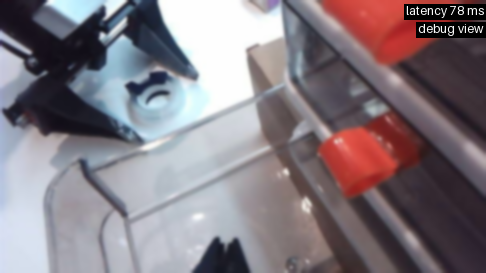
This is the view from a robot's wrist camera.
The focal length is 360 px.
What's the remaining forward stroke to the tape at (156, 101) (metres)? ~0.235 meters
